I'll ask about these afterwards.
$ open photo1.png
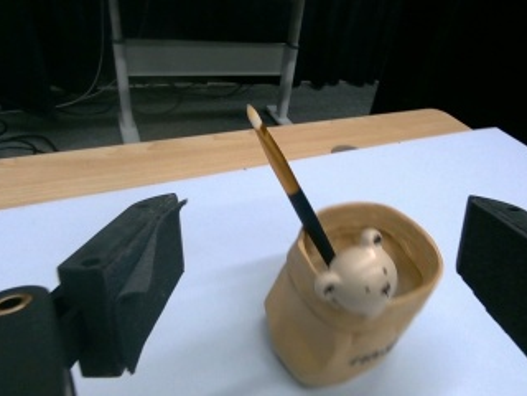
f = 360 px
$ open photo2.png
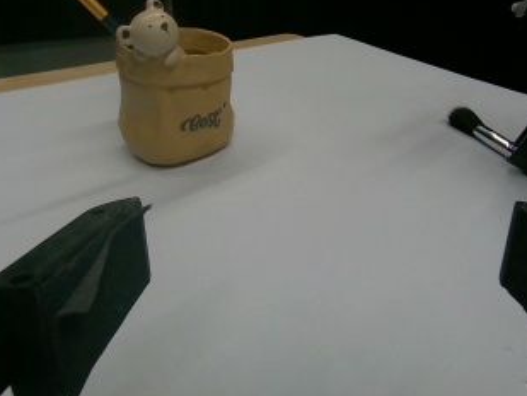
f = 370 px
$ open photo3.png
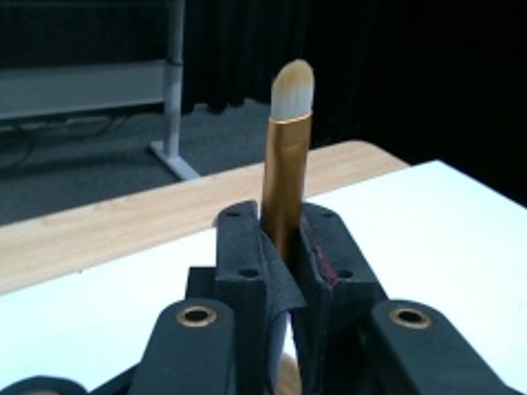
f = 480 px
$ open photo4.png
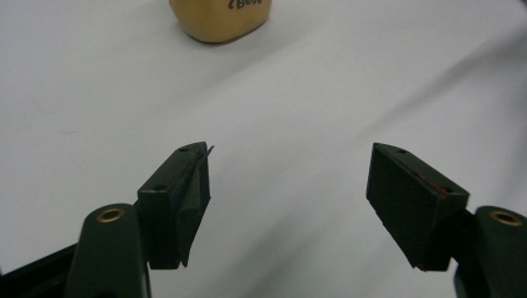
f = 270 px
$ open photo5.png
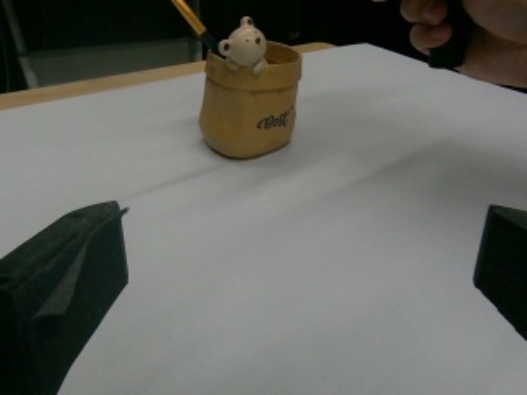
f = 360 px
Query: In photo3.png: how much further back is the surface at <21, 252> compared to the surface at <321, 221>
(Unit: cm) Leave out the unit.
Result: 22.9
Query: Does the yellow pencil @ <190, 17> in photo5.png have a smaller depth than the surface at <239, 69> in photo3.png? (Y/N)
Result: Y
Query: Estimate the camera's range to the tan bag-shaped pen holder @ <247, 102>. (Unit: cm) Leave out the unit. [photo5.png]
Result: 26.9
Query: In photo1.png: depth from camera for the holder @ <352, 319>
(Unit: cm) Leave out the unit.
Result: 15.3
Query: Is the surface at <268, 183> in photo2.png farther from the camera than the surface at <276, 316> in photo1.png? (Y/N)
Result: Y
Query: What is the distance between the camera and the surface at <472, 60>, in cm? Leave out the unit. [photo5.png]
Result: 26.4
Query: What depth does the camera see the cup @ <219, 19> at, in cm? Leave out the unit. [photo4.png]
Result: 19.8
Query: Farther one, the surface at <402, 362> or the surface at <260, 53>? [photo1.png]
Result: surface at <260, 53>
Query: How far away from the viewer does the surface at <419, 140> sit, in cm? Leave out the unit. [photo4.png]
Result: 17.1
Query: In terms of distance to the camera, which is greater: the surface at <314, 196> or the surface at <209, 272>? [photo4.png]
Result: surface at <314, 196>
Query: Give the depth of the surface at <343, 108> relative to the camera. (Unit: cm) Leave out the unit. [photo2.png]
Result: 37.8
